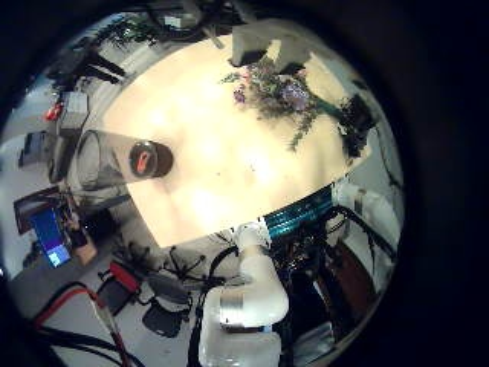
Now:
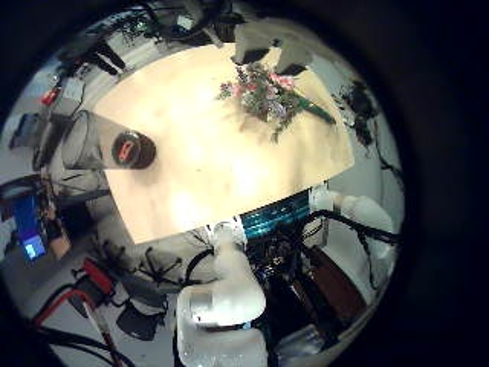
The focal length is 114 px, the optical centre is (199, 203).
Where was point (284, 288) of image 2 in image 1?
[308, 287]
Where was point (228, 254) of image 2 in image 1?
[253, 257]
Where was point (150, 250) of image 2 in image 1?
[174, 248]
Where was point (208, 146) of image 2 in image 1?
[226, 146]
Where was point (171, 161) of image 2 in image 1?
[190, 166]
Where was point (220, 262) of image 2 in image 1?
[246, 265]
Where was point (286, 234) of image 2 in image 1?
[310, 232]
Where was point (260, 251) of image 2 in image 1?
[284, 249]
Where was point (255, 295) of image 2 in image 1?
[280, 297]
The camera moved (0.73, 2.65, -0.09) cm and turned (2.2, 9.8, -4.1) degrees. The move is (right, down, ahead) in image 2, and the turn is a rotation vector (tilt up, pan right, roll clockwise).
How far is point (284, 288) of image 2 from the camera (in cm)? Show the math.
In image 1: (308, 287)
Lens distortion: too large to triangulate
Estimated depth ≈ 51.2 cm
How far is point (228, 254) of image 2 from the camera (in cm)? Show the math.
In image 1: (253, 257)
Lens distortion: too large to triangulate
Estimated depth ≈ 26.6 cm
